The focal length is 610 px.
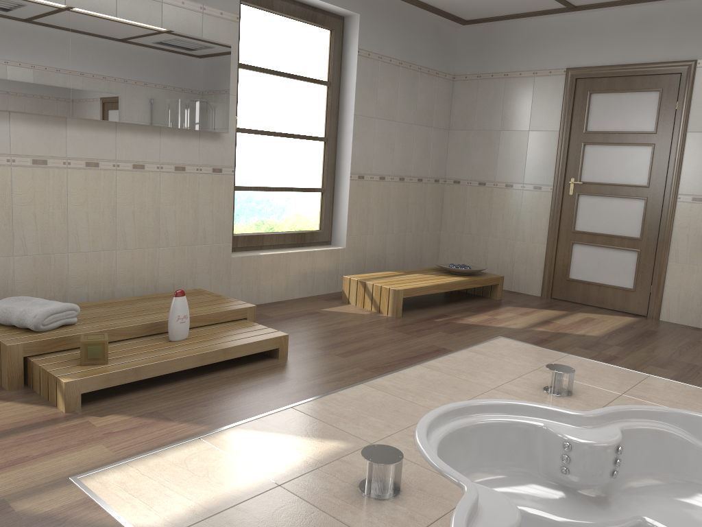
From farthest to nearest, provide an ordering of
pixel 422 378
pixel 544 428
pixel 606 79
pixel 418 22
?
pixel 418 22, pixel 606 79, pixel 422 378, pixel 544 428

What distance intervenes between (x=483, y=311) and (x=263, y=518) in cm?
346

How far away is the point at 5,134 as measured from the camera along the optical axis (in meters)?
3.31

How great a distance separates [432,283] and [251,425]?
2.68 meters

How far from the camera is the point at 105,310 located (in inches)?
137

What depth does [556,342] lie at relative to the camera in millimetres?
4265

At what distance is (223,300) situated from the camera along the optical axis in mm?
3934

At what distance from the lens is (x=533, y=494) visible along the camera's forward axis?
2.92m

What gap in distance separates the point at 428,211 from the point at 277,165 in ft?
6.53

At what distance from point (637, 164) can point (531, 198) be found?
99cm

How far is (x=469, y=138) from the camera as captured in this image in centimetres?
627

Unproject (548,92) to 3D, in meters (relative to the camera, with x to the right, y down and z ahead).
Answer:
(1.85, -1.60, 5.68)

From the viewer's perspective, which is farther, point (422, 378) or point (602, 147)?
point (602, 147)

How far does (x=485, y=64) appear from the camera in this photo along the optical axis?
609cm

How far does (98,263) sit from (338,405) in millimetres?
1906

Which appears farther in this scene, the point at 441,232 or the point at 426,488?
the point at 441,232

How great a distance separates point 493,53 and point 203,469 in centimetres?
513

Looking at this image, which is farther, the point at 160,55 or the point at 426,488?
the point at 160,55

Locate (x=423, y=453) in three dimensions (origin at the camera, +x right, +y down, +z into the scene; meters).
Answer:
(0.29, 0.75, 2.42)

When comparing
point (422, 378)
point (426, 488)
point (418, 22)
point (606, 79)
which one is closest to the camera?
point (426, 488)

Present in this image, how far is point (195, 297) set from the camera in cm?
396

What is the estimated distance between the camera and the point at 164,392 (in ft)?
9.52

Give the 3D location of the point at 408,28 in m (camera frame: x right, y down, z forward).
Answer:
(0.54, -2.20, 5.69)
